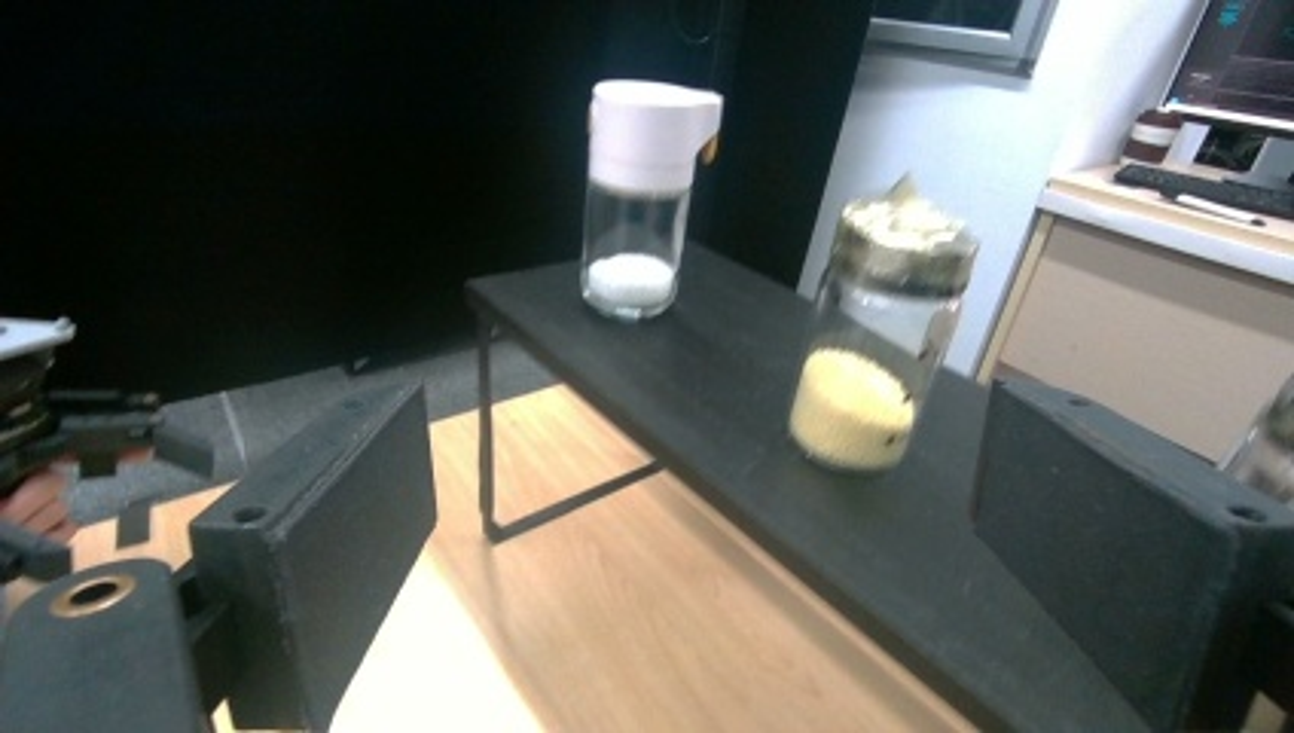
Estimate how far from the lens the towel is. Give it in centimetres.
No towel in this image.
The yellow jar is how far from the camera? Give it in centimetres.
26.8 centimeters.
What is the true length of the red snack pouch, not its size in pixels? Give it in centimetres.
No red snack pouch visible.
